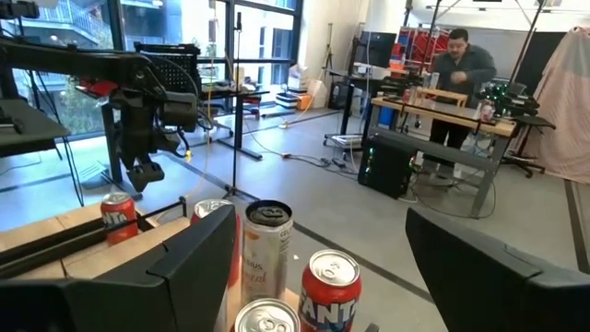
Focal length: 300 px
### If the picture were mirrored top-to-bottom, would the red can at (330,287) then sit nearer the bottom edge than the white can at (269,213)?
No.

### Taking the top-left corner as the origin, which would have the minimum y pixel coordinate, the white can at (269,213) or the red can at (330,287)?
The white can.

